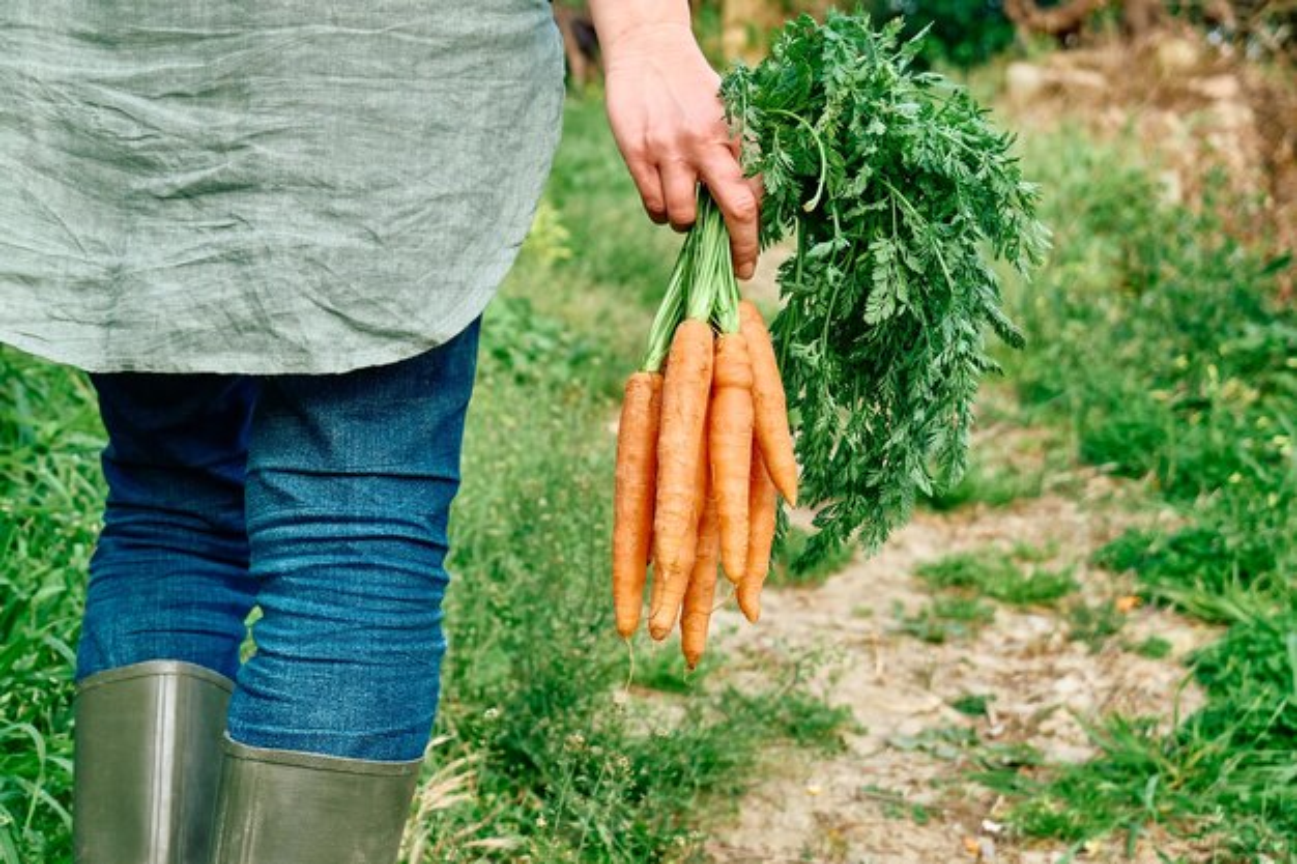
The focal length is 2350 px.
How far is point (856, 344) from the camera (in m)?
1.616
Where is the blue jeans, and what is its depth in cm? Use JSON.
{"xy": [284, 543], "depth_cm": 135.4}
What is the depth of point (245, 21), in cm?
132.9
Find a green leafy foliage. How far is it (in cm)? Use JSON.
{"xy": [879, 262], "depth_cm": 151.1}
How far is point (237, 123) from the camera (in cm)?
133.7
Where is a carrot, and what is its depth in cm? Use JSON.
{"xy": [678, 469], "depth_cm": 157.5}
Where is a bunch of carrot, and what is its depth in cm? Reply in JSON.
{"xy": [701, 452], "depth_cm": 162.9}
